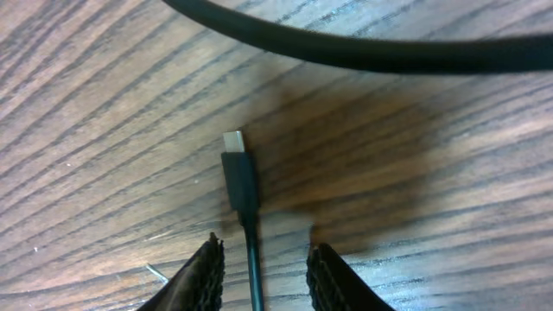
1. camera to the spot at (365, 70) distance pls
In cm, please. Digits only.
8.6
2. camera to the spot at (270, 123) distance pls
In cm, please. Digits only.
9.5
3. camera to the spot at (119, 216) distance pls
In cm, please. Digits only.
11.6
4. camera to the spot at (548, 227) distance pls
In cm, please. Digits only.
8.5
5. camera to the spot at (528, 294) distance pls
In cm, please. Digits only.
9.1
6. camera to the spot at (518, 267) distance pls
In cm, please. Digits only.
8.9
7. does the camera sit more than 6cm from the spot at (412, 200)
Yes.
